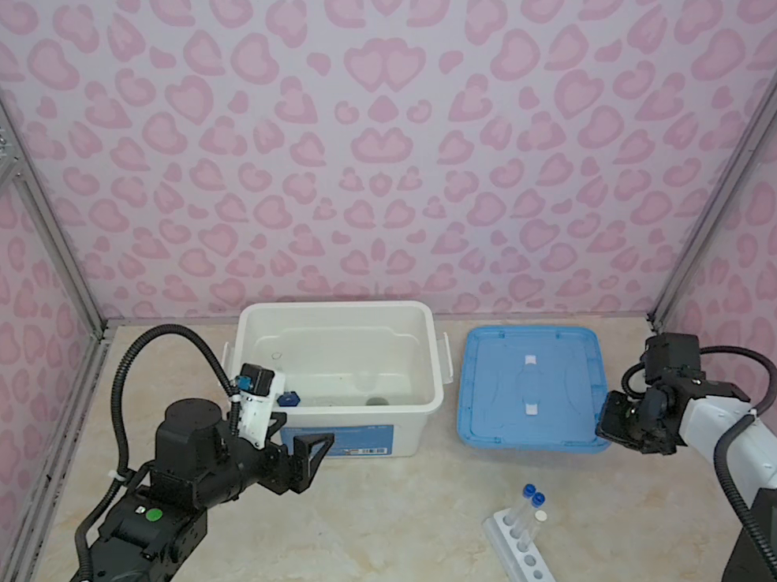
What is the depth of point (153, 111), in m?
0.93
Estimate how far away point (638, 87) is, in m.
0.91
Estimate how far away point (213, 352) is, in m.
0.63
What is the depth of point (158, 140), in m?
0.97
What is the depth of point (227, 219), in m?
1.08
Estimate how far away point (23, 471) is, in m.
1.02
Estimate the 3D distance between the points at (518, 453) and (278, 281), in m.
0.57
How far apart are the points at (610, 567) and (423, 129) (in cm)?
75.1
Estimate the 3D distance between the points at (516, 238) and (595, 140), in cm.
21.5
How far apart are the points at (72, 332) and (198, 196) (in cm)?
40.3
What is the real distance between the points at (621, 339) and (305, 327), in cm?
65.3
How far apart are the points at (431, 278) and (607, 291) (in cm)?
36.8
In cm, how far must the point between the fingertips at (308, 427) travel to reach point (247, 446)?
11.5
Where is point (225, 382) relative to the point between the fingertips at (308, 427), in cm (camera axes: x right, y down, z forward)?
-8.4, -6.1, -12.2
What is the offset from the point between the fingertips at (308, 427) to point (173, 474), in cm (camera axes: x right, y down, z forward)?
-12.1, 2.8, -18.6
